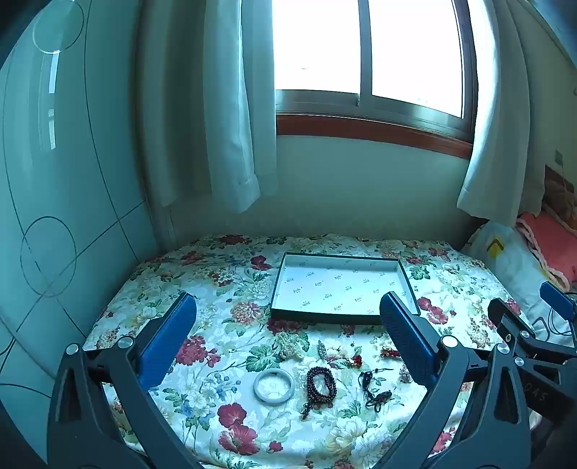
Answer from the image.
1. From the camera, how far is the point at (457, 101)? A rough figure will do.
66 centimetres
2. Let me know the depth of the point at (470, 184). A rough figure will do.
57 centimetres
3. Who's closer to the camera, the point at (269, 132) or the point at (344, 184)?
the point at (269, 132)
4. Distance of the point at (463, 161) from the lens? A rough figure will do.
68 centimetres
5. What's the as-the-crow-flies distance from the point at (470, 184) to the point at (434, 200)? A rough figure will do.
21 centimetres
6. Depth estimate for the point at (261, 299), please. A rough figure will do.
51 centimetres
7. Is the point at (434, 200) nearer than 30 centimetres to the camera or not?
no
